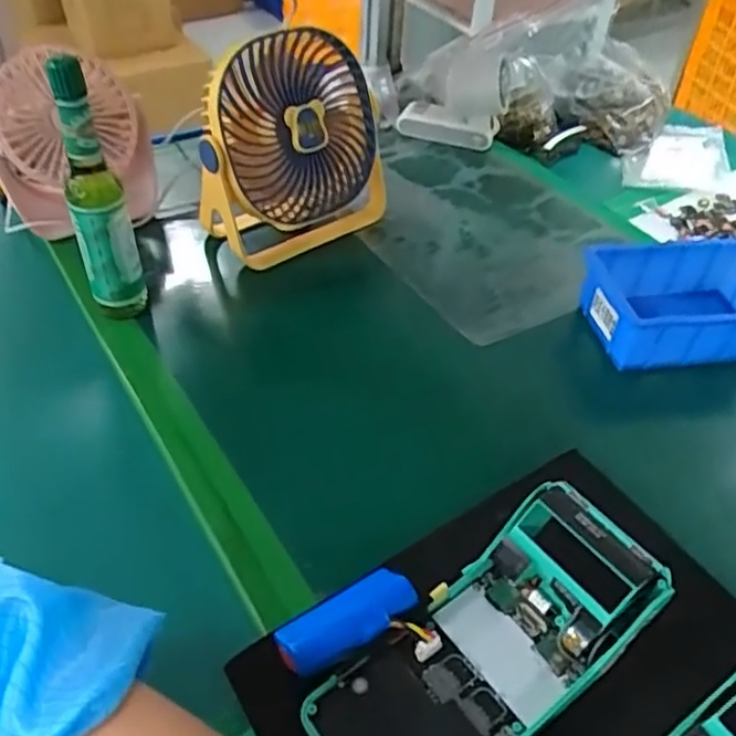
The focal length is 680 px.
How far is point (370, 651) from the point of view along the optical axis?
32.7 centimetres

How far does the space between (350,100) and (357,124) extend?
22 millimetres

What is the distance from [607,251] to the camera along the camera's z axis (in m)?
0.546

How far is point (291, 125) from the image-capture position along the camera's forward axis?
20.55 inches

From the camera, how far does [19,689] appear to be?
0.675 feet

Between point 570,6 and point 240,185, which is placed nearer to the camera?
point 240,185

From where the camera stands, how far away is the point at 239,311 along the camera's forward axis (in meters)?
0.576

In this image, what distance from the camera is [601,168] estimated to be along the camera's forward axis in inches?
31.24

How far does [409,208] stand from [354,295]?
14.1 centimetres

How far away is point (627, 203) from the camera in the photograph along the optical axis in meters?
0.736

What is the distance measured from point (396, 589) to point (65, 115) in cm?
33.9

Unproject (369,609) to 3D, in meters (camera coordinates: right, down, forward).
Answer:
(0.001, 0.118, 0.335)

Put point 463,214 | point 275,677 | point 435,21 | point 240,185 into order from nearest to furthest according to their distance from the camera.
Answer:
point 275,677 → point 240,185 → point 463,214 → point 435,21

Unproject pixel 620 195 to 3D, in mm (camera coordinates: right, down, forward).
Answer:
(274, -188, 742)

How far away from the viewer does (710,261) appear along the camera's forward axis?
56.6 centimetres

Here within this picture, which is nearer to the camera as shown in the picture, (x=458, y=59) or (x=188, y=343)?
(x=188, y=343)

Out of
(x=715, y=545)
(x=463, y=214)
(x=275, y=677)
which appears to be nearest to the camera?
(x=275, y=677)

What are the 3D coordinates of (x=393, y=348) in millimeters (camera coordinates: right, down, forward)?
(21, -16, 557)

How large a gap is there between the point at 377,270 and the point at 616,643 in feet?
1.182

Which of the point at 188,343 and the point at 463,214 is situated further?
the point at 463,214

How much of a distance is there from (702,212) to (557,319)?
0.889 feet

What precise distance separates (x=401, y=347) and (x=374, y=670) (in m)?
0.284

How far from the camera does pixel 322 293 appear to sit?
0.584 meters
